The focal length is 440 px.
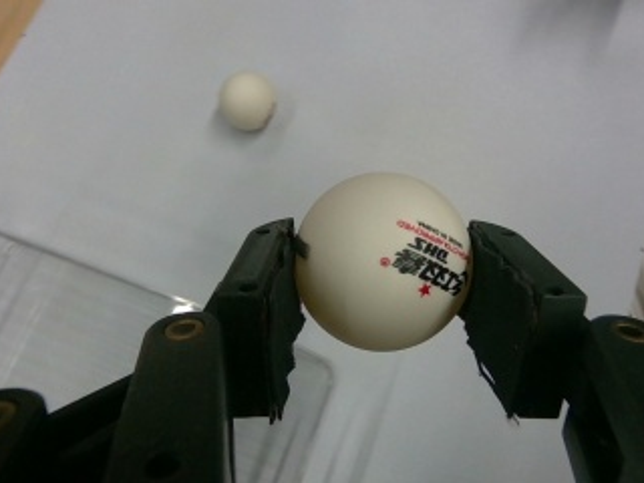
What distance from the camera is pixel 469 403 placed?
278mm

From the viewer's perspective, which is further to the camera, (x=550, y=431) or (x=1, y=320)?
(x=1, y=320)

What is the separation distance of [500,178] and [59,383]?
1.095 feet

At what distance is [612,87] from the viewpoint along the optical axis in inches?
12.62

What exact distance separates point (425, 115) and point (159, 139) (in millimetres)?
199

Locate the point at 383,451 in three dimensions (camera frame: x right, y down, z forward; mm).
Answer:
(39, 133, 275)

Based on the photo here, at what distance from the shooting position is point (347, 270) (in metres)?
0.086

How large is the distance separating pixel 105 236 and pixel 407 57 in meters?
0.261

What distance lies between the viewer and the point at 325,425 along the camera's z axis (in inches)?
11.01

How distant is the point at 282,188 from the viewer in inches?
12.48

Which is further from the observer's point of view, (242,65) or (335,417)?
(242,65)

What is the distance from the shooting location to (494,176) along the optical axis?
311 millimetres

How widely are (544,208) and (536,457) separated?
0.166m

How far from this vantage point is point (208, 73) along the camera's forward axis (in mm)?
341

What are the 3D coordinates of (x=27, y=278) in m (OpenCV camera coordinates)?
(-0.206, 0.026, 0.312)

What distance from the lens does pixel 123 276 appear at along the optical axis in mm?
309

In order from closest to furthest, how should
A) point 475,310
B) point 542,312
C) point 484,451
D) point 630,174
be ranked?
1. point 542,312
2. point 475,310
3. point 484,451
4. point 630,174

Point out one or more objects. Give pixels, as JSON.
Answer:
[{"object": "clear plastic tray", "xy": [5, 323]}]
